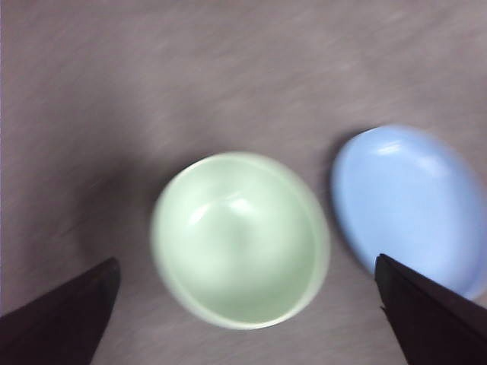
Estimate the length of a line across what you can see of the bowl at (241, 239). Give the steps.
Real size ≈ 14.0 cm
Opposite edges: (200, 160), (281, 322)
Size in pixels = √((281 − 200)² + (322 − 160)²) = 181 px
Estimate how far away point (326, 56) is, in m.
0.461
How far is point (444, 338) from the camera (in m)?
0.085
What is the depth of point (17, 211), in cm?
27.3
